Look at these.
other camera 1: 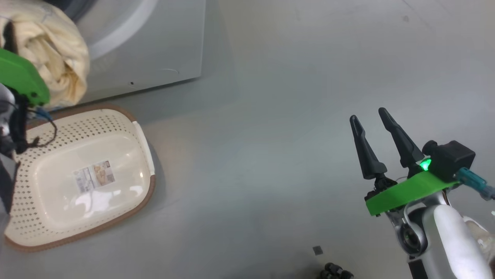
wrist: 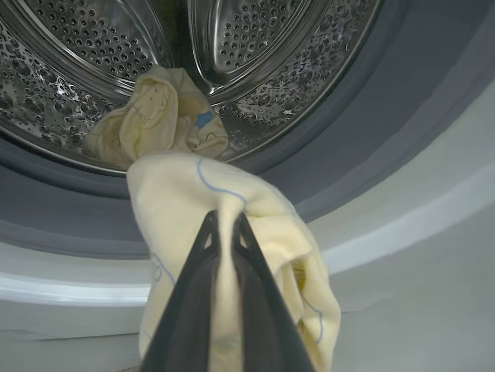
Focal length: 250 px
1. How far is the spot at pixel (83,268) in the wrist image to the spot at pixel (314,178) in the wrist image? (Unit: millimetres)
About 214 mm, straight-line.
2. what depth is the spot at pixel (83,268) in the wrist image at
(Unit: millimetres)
The camera is 215 mm from the spot at pixel (83,268) in the wrist image.
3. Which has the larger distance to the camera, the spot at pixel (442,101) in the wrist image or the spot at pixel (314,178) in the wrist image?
My answer is the spot at pixel (314,178) in the wrist image.
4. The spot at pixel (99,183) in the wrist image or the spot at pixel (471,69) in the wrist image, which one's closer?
The spot at pixel (471,69) in the wrist image is closer.
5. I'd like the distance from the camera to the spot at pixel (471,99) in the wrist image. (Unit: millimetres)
107 mm, roughly.
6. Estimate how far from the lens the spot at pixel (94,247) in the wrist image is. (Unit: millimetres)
Looks like 188 mm.
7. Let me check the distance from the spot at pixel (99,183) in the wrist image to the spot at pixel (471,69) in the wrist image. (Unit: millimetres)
They're about 260 mm apart.
